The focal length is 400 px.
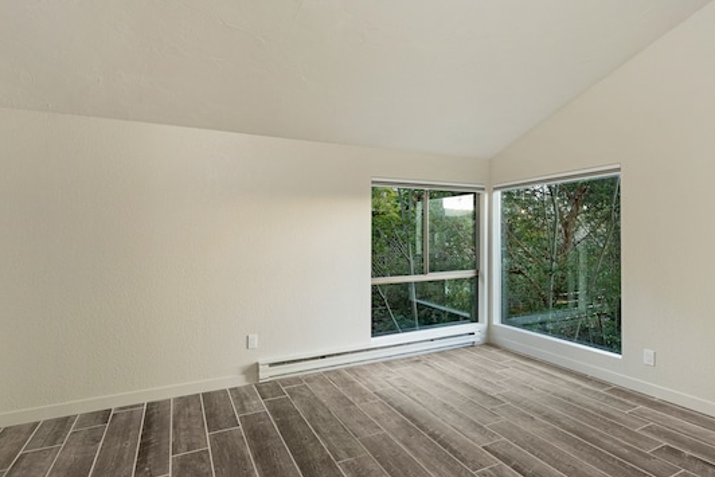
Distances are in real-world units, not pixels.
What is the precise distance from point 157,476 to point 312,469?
0.80 metres

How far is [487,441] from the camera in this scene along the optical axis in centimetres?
234

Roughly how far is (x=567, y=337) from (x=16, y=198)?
4535 mm

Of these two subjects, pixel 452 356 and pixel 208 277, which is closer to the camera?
pixel 208 277

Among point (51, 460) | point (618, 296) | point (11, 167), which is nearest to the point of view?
point (51, 460)

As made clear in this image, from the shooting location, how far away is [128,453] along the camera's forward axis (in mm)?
2324

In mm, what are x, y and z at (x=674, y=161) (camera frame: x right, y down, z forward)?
(2296, -554, 2798)

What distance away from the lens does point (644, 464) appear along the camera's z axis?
207cm

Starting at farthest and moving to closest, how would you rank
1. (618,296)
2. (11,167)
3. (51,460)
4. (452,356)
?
(452,356) > (618,296) > (11,167) > (51,460)

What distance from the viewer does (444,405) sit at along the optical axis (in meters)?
2.87

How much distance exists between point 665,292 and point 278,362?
10.1 feet

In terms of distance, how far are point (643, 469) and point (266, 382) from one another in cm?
263

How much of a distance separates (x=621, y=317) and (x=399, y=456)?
226 cm

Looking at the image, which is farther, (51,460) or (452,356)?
(452,356)

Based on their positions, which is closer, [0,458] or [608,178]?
[0,458]

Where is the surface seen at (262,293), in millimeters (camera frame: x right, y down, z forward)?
(-807, 473, 3422)

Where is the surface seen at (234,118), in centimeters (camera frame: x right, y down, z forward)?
(-96, -94, 315)

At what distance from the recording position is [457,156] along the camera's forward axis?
427cm

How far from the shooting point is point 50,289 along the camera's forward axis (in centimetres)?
279

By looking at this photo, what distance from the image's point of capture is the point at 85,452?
235 cm

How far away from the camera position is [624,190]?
123 inches

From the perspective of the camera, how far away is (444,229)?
14.4 feet

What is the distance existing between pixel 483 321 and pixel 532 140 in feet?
6.77
